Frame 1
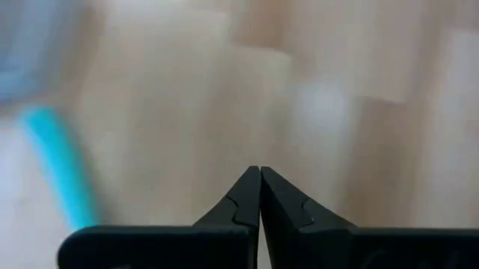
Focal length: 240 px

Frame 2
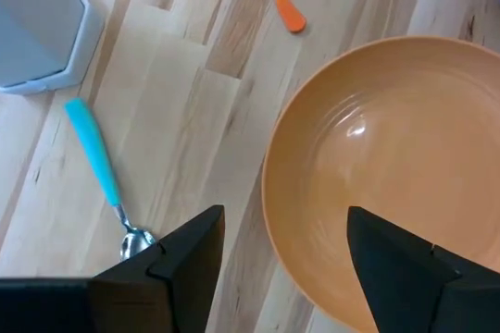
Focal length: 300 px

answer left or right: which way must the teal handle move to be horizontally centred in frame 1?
Right.
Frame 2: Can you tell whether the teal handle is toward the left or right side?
Left.
